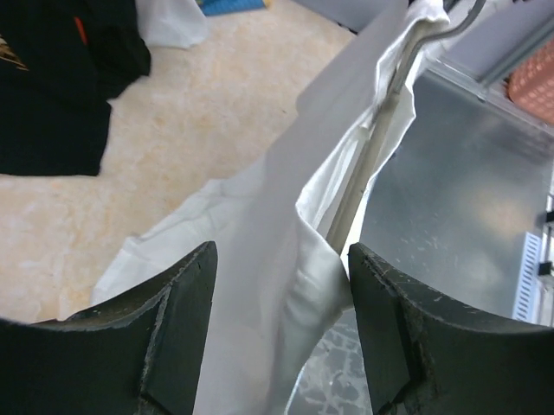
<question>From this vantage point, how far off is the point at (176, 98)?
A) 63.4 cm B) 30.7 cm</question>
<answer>A) 63.4 cm</answer>
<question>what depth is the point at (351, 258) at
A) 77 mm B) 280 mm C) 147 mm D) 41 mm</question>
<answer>C) 147 mm</answer>
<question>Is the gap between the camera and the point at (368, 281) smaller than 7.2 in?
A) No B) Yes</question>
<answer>B) Yes</answer>
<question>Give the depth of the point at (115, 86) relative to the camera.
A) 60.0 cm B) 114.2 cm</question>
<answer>A) 60.0 cm</answer>
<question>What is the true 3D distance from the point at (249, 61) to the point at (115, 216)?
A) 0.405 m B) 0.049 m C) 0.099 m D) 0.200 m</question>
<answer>A) 0.405 m</answer>
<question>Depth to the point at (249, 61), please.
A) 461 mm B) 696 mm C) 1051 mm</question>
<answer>B) 696 mm</answer>
